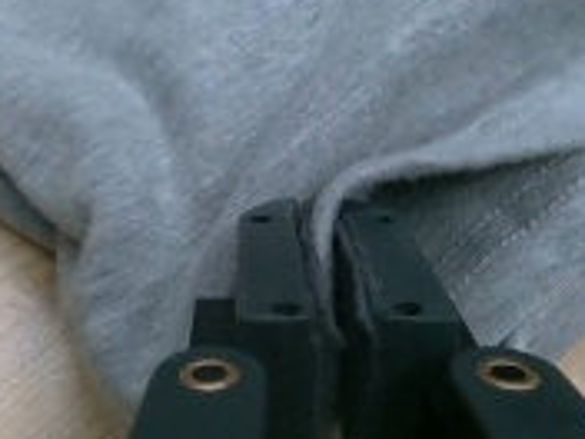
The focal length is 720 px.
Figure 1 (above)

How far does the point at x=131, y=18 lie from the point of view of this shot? The depth is 0.142 meters.
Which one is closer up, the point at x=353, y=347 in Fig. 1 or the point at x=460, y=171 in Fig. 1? The nearer one is the point at x=353, y=347 in Fig. 1.
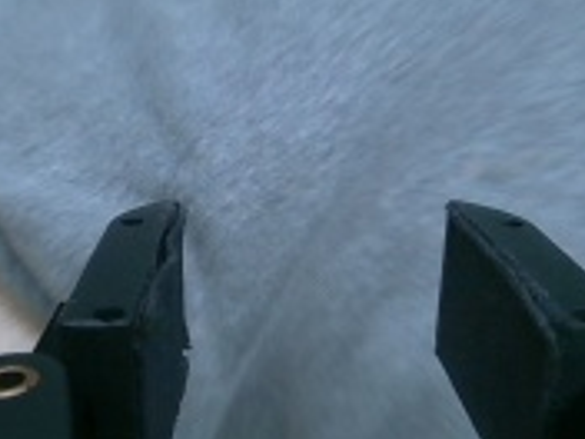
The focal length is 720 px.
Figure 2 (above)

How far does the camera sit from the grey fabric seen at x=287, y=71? 0.176 meters from the camera.
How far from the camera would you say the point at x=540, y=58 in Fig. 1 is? 0.137 meters.
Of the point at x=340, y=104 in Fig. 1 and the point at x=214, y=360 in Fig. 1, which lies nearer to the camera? The point at x=214, y=360 in Fig. 1, I think.
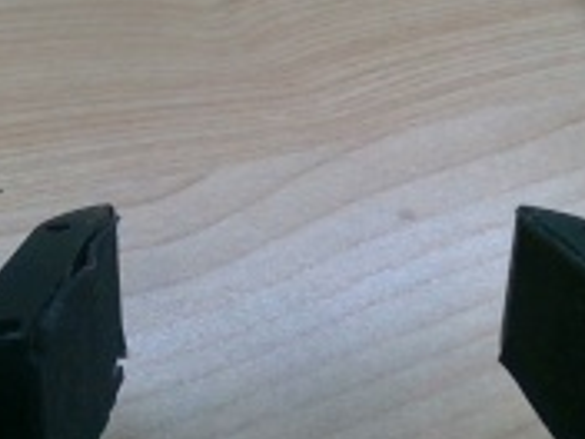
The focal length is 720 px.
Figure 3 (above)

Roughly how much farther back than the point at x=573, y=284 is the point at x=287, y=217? Roughly 0.059 meters.
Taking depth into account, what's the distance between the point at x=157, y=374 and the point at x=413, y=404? Best guess: 0.045 meters.
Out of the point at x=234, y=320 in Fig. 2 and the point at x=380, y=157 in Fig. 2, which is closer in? Closer: the point at x=234, y=320 in Fig. 2
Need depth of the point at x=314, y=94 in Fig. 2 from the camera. Estimated at 0.174 meters.
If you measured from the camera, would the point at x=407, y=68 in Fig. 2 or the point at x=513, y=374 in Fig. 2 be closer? The point at x=513, y=374 in Fig. 2 is in front.
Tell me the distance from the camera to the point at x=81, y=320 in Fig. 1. Approximately 0.103 meters.
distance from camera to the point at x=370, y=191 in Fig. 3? Its depth is about 0.152 meters.
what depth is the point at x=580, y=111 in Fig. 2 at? 0.170 meters or so.
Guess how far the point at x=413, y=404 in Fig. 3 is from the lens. The camera is 0.128 meters from the point at x=413, y=404 in Fig. 3.
